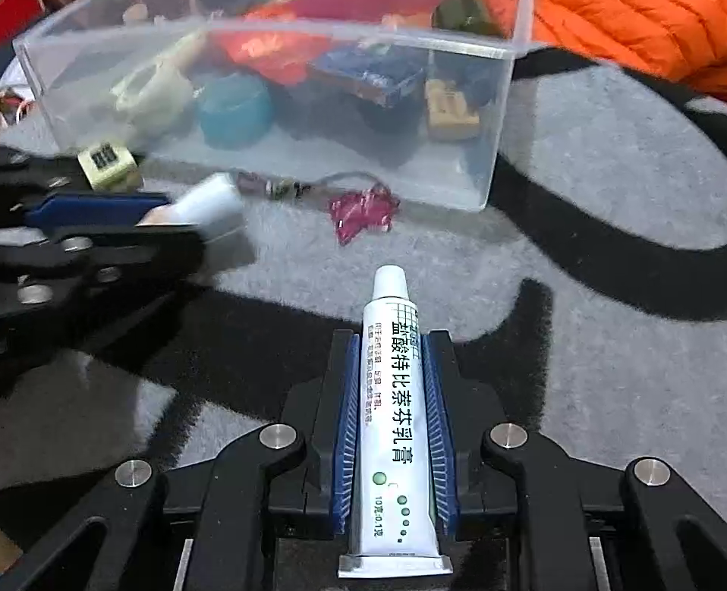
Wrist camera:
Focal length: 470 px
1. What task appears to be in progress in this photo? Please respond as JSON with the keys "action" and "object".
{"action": "gripping", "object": "white tube with Chinese writing"}
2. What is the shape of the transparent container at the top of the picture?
The transparent container is roughly rectangular.
3. What distance separates the point near column 360, row 211 from the small cream die-like block near column 105, row 166? (Unit: cm)
about 12.7 centimeters
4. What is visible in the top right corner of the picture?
Orange quilted fabric
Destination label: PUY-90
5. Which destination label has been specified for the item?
The specified destination label is PUY-90.
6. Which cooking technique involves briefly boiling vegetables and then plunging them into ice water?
Blanching
